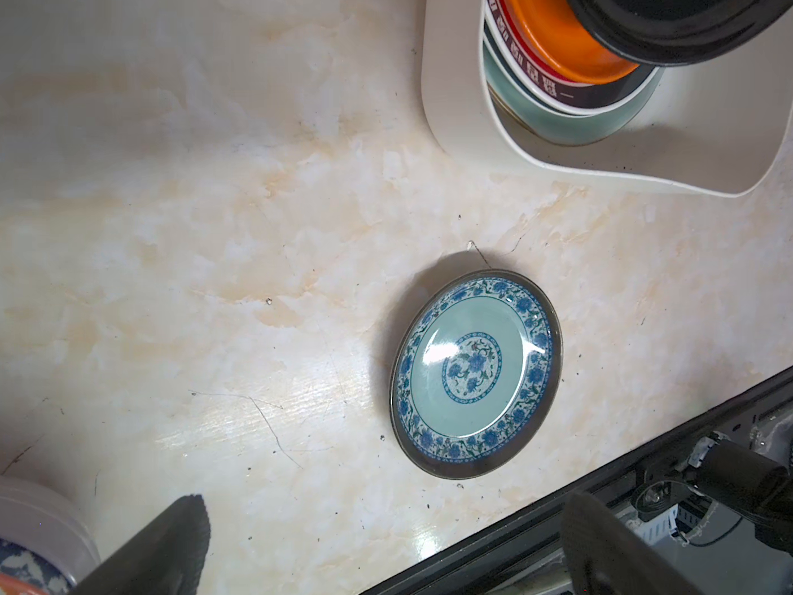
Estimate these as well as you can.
offset from gripper axis to the orange plate seen at (546, 20) (m) = right: 0.10, up: 0.13
the orange plate seen at (546, 20) ahead of fingertips along the gripper's pointing direction (m) = 0.20
